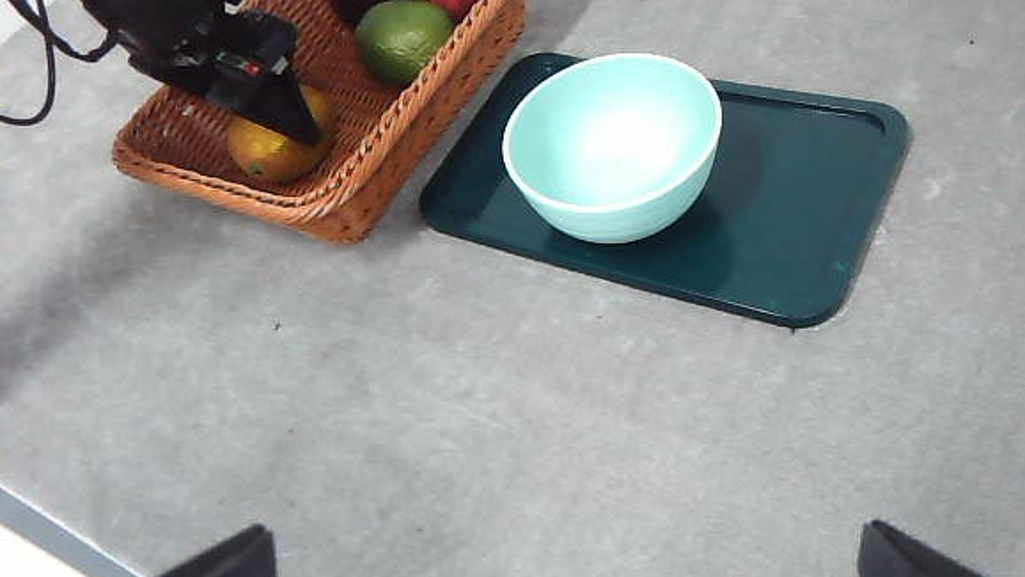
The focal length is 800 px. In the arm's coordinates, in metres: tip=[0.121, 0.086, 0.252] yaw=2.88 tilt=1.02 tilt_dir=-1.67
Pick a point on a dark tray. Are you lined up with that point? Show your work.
Dark tray: at (820, 199)
Going straight down, the gripper lands: below the picture
Offset right in the picture ≈ 0.089 m
Offset up in the picture ≈ 0.288 m
Picture right, in the arm's axes = (cos(yaw), sin(yaw)) = (cos(2.88), sin(2.88)) = (-0.966, 0.259)
Picture up, in the arm's axes = (-sin(yaw), cos(yaw)) = (-0.259, -0.966)
Move = offset right * picture right + offset up * picture up = 0.089 * (-0.966, 0.259) + 0.288 * (-0.259, -0.966) = (-0.161, -0.255) m
Goal = tip + move = (0.121, 0.086) + (-0.161, -0.255) = (-0.040, -0.169) m
Length of the move = sqrt((-0.161)^2 + (-0.255)^2) = 0.302 m
Lined up (within 0.02 m)? 0.302 >= 0.02, so no
